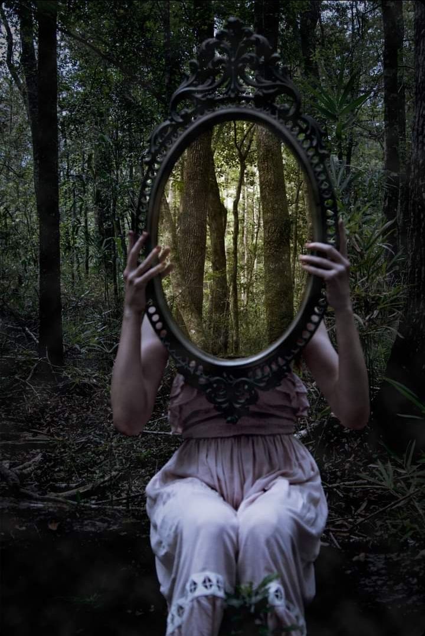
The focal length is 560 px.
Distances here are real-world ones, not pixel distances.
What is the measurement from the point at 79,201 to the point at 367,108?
157 cm

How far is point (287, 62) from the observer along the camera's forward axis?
2232 millimetres

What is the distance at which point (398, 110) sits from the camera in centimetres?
263

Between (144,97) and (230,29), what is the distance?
100cm

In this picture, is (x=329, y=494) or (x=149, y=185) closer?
(x=149, y=185)

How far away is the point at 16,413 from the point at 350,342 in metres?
1.90

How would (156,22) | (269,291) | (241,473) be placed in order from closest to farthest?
(241,473) → (269,291) → (156,22)

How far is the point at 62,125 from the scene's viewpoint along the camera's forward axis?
2.66m

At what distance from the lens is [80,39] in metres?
2.12

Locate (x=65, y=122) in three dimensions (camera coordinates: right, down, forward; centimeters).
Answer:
(-70, -94, 266)

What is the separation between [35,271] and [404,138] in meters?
1.96

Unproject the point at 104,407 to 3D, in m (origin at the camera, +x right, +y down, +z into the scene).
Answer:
(-0.54, 0.45, 2.81)

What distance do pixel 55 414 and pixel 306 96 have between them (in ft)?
6.16

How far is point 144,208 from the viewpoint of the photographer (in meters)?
1.55

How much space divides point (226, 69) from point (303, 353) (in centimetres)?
82

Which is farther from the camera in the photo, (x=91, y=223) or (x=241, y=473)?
(x=91, y=223)

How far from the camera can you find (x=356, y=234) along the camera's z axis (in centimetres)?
238

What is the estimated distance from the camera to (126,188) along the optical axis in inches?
114

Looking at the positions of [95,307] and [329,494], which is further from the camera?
[95,307]

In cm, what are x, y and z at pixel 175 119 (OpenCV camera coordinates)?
(-10, -55, 154)

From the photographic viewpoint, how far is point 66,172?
285cm

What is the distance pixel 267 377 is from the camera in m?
1.48

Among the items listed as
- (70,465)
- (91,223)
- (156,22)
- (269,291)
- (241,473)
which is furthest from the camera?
(91,223)
